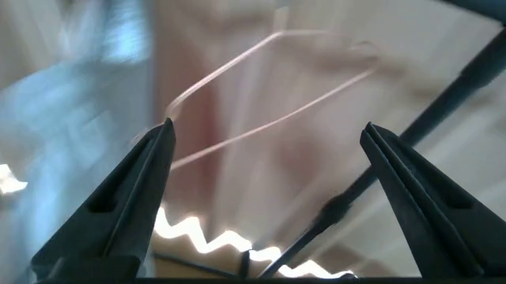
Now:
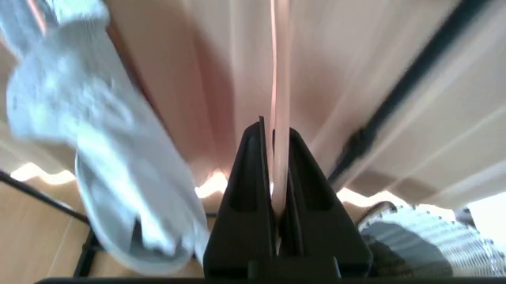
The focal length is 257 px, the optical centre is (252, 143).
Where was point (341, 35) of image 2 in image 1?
[332, 117]
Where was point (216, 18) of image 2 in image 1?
[229, 79]
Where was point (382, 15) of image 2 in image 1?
[368, 108]
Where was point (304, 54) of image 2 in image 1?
[298, 125]
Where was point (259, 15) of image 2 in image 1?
[267, 85]
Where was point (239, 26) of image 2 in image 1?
[248, 90]
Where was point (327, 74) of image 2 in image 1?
[315, 146]
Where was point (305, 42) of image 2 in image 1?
[301, 116]
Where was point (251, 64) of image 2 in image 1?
[250, 123]
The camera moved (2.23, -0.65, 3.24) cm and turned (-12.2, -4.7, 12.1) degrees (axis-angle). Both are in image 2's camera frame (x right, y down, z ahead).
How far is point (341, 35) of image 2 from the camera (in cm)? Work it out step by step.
Match in image 1: (332, 117)
Lens distortion: small
Corrected for the turn = (332, 117) rotated by (12.2, 4.7, -12.1) degrees = (347, 38)
Shift in x = 347 − 341 = 6 px, too small to triangulate
Depth by eye ≈ 49.5 cm
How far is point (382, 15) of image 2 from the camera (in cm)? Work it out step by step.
Match in image 1: (368, 108)
Lens distortion: small
Corrected for the turn = (368, 108) rotated by (12.2, 4.7, -12.1) degrees = (386, 18)
Shift in x = 386 − 382 = 4 px, too small to triangulate
Depth by eye ≈ 45.4 cm
